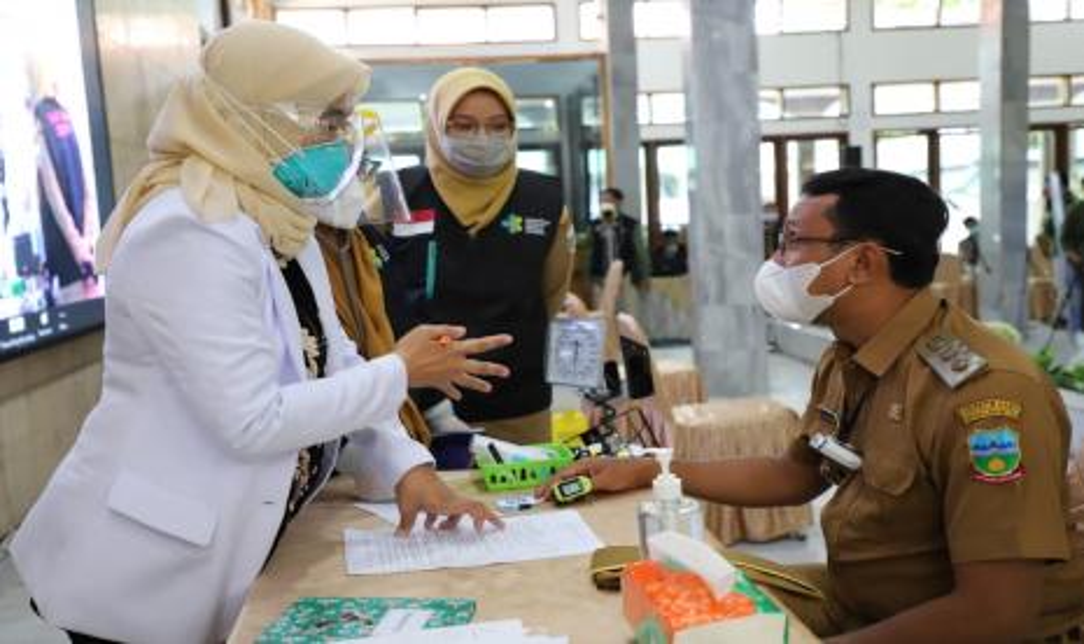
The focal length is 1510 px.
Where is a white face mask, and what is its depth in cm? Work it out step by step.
Pixel: (793, 290)
Edges: (754, 292), (852, 288)
Size in pixels = √((852 - 754)² + (292 - 288)²) = 98 px
Physical size ≈ 14.3 cm
Depth = focal length × physical size / size in pixels = 1510 × 14.3 / 98 = 220.3 cm
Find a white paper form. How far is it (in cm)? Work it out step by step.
Pixel: (469, 544)
Edges: (346, 554), (597, 537)
Size in pixels = √((597 - 346)² + (554 - 537)²) = 252 px
Physical size ≈ 32.1 cm
Depth = focal length × physical size / size in pixels = 1510 × 32.1 / 252 = 192.3 cm
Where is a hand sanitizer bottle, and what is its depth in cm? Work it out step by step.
Pixel: (667, 507)
Edges: (651, 556), (665, 449)
Size in pixels = √((665 - 651)² + (556 - 449)²) = 108 px
Physical size ≈ 12.1 cm
Depth = focal length × physical size / size in pixels = 1510 × 12.1 / 108 = 169.2 cm
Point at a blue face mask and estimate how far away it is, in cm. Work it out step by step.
Pixel: (313, 169)
Edges: (280, 180), (348, 155)
Size in pixels = √((348 - 280)² + (180 - 155)²) = 72 px
Physical size ≈ 9.4 cm
Depth = focal length × physical size / size in pixels = 1510 × 9.4 / 72 = 197.1 cm
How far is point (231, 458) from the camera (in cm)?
182.1
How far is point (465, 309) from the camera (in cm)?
292.4
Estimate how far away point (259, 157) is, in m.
1.897
